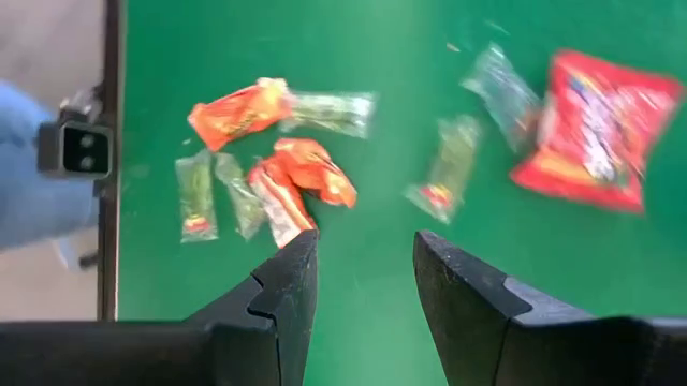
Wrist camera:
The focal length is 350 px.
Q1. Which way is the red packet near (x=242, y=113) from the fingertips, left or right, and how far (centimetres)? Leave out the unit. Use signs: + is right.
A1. -9.0

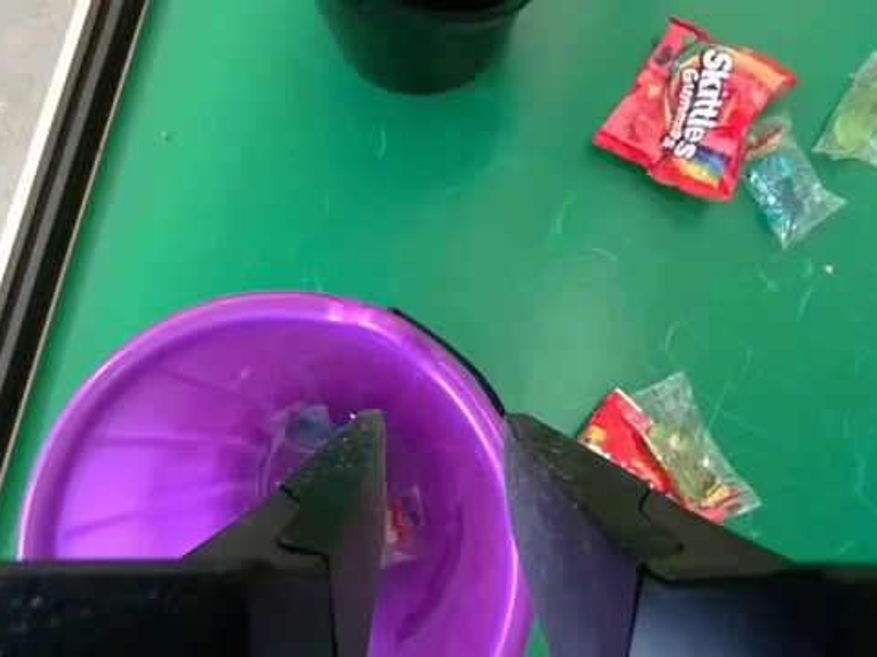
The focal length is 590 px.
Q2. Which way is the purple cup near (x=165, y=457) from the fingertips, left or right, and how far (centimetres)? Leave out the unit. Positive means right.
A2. -10.7

